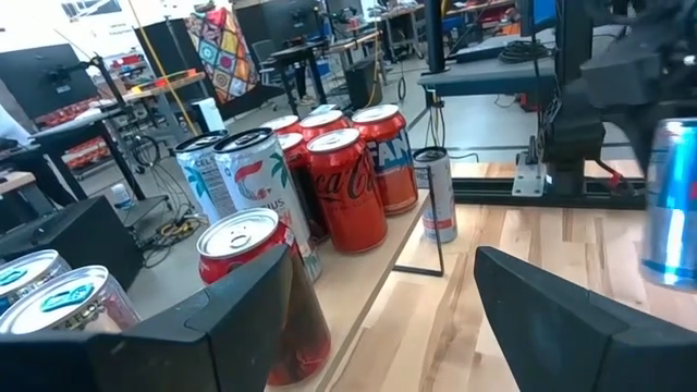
Tell me the along-axis distance from the gripper's tips to the red Coca-Cola can at (x=342, y=170). Use centimeters.
=> About 23 cm.
Tell me which way, left or right, the TCP should go for the red canned beverage at (x=318, y=124).
=> Left.
With respect to the gripper, is the red Coca-Cola can at (x=342, y=170) located on the left or on the right?
=> Left.
how far forward must the claw go to be level with the blue can at (x=669, y=252)
Use centimeters.
=> About 15 cm.
What's the range from the camera to the red canned beverage at (x=318, y=124)? Use centimeters.
=> About 42 cm.
Is the blue can at (x=669, y=252) on the gripper's right or left side?
=> Right.
